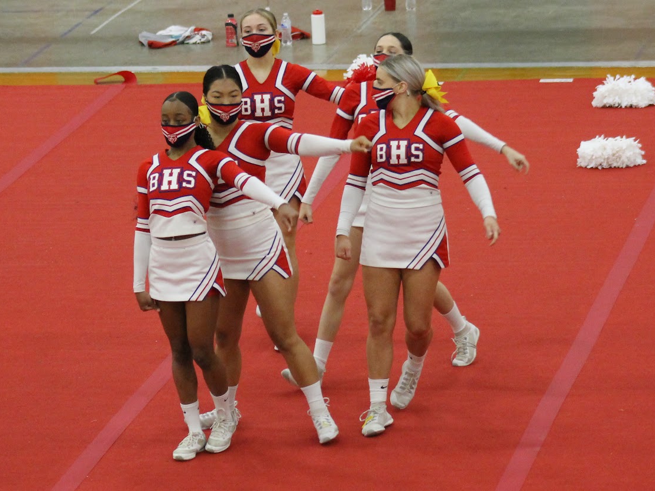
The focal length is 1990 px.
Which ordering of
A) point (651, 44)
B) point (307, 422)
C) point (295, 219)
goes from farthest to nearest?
1. point (651, 44)
2. point (307, 422)
3. point (295, 219)

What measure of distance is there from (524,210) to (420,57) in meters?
9.20

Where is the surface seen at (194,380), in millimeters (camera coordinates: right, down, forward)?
(-593, 602, 8871)

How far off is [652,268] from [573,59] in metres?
10.3

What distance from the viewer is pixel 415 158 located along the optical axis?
870cm

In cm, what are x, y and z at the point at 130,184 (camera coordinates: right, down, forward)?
(-161, -51, 1640)

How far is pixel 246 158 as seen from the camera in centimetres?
892

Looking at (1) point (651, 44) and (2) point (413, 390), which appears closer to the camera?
(2) point (413, 390)

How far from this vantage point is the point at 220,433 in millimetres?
9144

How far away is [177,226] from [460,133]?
1332 millimetres

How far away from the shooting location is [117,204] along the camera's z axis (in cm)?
1556

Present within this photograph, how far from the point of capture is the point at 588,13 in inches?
1047

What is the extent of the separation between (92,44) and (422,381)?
656 inches

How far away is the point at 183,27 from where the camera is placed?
26.6 m

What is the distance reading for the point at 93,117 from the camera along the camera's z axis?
65.1 feet

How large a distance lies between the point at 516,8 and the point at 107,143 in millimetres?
10844

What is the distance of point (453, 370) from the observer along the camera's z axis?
1047 cm

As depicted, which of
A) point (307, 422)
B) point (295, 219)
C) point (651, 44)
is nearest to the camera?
point (295, 219)

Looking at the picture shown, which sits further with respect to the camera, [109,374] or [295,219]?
[109,374]

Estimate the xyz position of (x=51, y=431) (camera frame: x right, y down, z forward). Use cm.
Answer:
(-132, 89, 958)

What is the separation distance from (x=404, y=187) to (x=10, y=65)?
16.1m

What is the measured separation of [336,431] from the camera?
9.14m

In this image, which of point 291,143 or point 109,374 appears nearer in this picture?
point 291,143
